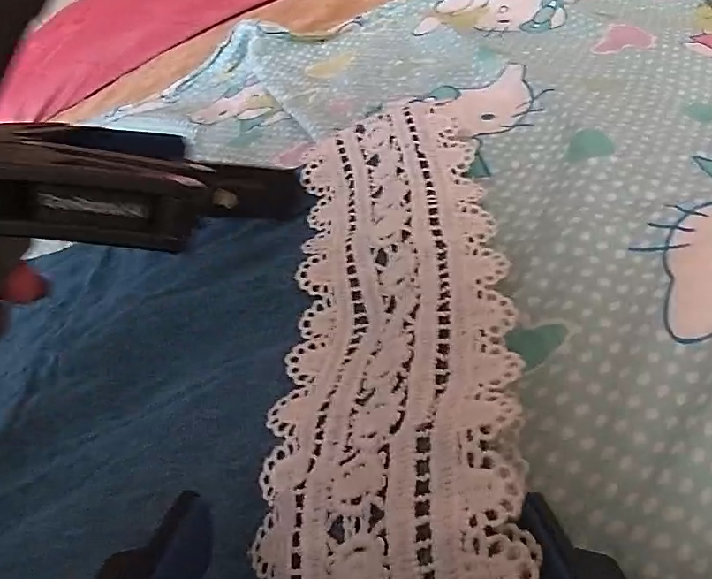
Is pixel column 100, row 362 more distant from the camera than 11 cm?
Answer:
Yes.
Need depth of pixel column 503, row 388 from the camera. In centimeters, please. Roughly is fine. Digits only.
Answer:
12
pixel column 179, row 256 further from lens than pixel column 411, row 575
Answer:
Yes.
